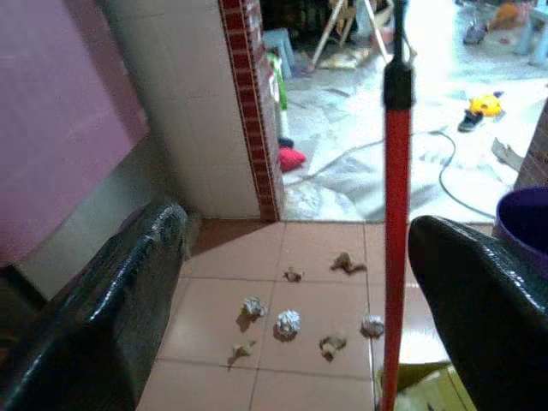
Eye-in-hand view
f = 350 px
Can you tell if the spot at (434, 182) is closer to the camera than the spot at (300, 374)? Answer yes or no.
No.

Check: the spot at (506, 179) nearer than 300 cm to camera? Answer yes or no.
Yes.

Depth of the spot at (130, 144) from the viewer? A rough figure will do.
93 cm.

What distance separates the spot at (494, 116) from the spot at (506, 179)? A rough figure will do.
49 cm.

